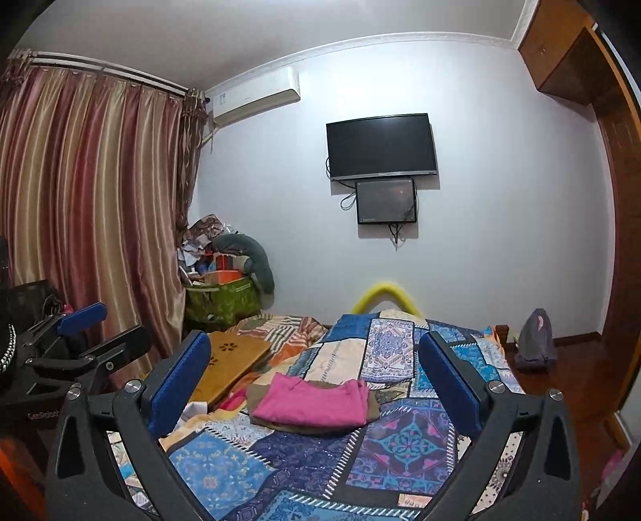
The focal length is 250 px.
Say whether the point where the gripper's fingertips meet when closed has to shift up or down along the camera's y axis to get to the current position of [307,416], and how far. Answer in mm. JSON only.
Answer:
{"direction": "down", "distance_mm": 286}

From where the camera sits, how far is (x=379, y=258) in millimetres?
1672

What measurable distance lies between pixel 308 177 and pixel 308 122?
45.1 cm

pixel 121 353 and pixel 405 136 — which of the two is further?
pixel 405 136

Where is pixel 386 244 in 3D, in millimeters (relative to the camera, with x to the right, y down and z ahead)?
(497, -142, 1638)

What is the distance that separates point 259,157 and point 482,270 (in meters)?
1.918

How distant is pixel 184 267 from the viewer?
1.810 m

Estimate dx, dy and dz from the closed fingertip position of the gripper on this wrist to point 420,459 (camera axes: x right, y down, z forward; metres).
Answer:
(0.192, 0.316, 0.185)

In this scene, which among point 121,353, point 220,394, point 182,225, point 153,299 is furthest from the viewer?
point 182,225

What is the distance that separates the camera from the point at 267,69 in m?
1.687

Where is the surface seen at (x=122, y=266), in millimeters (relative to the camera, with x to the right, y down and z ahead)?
(-1302, 9, 1324)

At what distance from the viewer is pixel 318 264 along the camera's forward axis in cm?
184.3

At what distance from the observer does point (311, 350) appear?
0.876 m

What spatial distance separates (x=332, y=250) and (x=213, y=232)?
1043 mm

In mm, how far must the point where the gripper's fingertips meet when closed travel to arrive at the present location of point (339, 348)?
759

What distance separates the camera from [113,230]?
1278 mm

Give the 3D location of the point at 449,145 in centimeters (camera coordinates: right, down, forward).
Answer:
(92.3, -81.4, 134.9)

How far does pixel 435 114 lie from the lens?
1336mm

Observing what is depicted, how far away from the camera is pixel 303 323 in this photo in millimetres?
1242

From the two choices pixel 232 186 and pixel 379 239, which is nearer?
pixel 379 239

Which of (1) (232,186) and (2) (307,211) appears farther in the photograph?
(1) (232,186)

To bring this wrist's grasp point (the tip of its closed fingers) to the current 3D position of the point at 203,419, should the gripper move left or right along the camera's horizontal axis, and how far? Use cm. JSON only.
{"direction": "left", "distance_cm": 25.2}

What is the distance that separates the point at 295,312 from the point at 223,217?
1.064m

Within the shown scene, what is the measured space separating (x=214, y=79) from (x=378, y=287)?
2441mm

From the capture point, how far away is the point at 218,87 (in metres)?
1.891

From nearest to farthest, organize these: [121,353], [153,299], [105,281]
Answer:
[121,353]
[105,281]
[153,299]

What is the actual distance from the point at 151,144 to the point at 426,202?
2.175m
